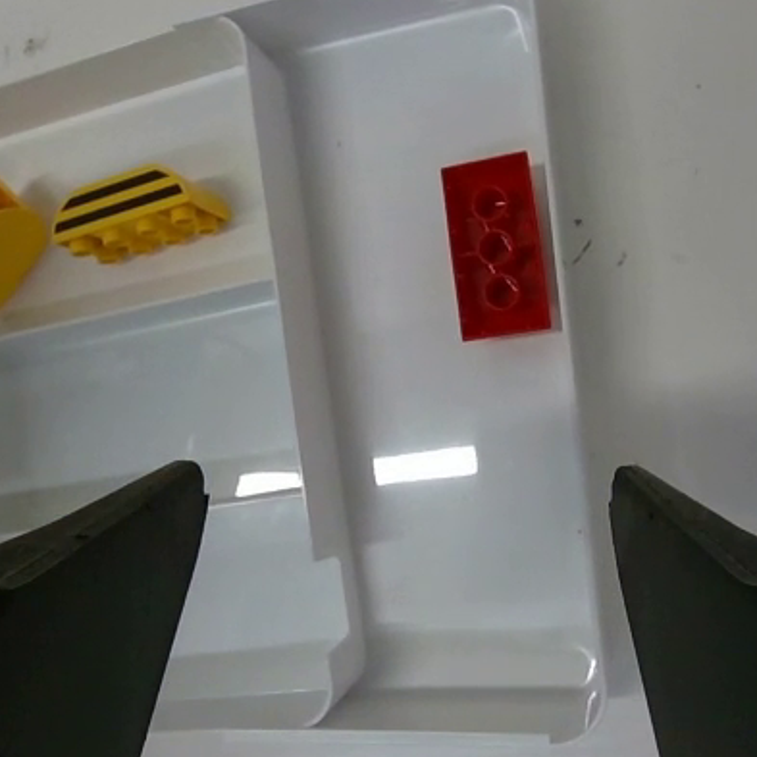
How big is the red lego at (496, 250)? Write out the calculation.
Physical size ≈ 6.2 cm
Edges: (485, 160), (507, 334)
Apparent size = √((507 - 485)² + (334 - 160)²) = 175 px
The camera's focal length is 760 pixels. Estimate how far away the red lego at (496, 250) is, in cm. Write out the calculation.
Depth = focal length · physical size / apparent size = 760 · 6.2 / 175 = 26.9 cm
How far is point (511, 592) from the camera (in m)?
0.281
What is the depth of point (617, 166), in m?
0.278
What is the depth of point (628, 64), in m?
0.279
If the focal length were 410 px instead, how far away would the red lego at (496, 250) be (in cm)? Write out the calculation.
Depth = focal length · physical size / apparent size = 410 · 6.2 / 175 = 14.5 cm
